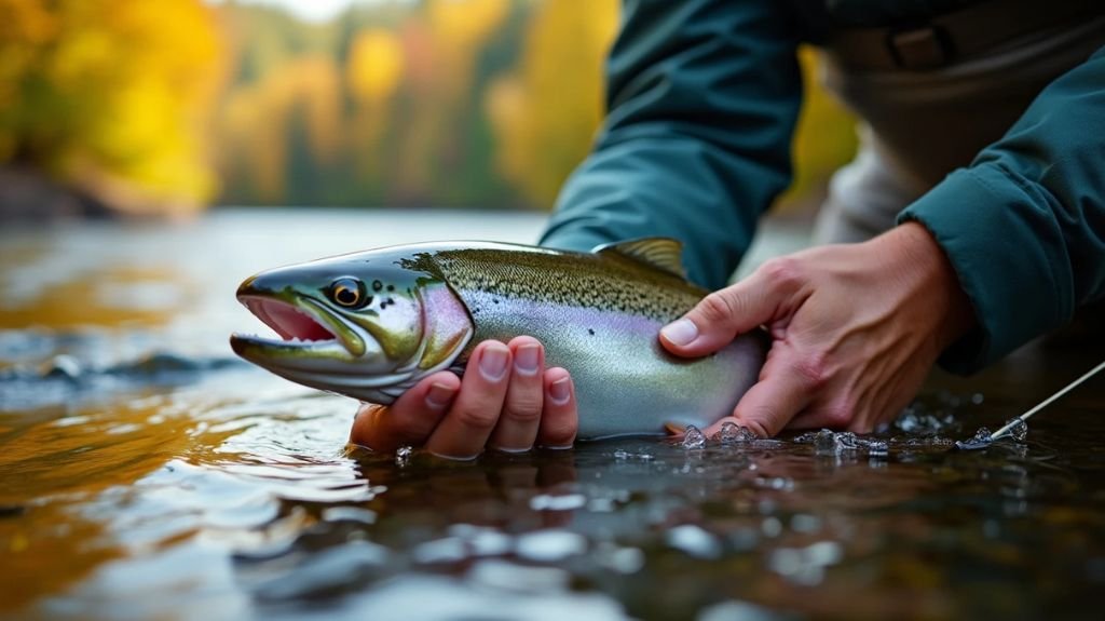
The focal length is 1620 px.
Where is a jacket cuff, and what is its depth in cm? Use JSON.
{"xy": [995, 259], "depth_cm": 82.7}
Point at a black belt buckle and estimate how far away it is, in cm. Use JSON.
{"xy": [919, 48], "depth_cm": 102.9}
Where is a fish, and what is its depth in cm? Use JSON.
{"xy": [500, 299], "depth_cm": 80.5}
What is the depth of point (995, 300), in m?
0.836
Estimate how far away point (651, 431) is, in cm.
85.1
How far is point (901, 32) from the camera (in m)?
1.027
